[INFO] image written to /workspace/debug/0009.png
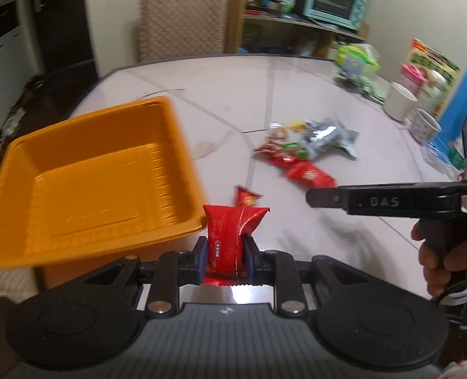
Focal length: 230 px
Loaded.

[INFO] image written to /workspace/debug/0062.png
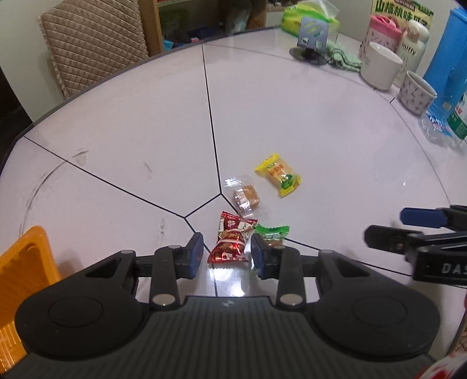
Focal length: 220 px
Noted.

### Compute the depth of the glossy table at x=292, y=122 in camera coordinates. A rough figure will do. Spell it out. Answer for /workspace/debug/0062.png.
Eleven inches

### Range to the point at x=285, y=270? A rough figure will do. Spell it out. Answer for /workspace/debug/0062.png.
Three inches

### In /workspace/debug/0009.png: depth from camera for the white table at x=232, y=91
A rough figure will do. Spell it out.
Eighteen inches

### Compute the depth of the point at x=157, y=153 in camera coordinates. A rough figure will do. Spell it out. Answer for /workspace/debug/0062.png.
Ten inches

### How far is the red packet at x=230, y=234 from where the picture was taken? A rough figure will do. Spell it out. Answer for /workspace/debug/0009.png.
Six inches

